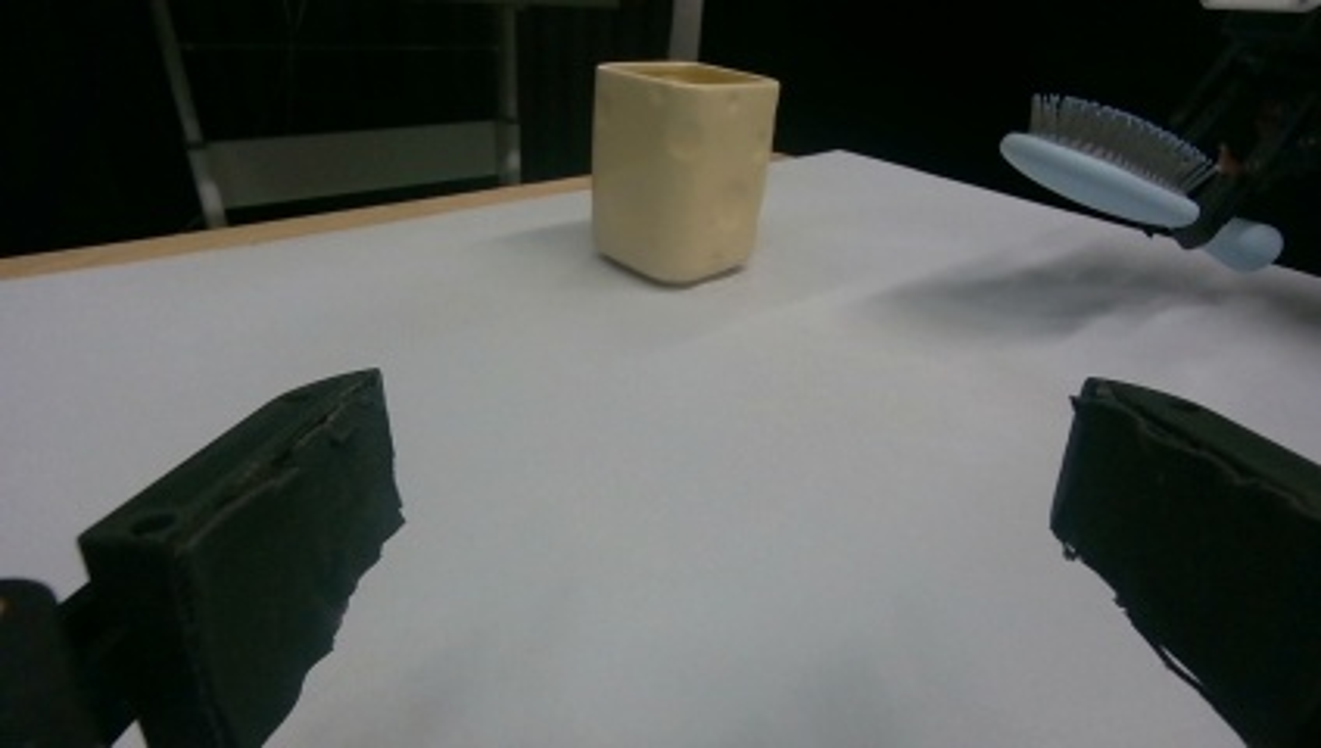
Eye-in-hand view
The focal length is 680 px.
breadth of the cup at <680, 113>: 99 millimetres
